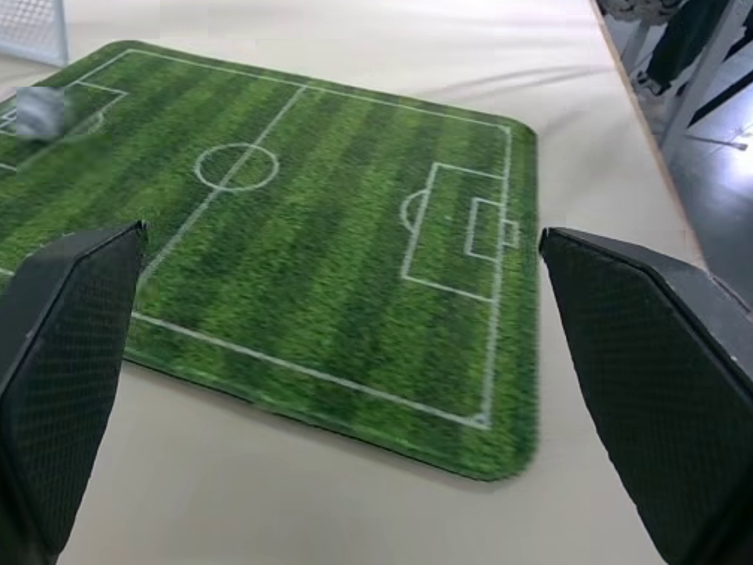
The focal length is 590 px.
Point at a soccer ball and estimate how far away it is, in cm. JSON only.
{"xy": [44, 114], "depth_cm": 24.5}
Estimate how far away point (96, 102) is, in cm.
27.8
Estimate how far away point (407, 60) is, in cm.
35.2
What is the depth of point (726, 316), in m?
0.066
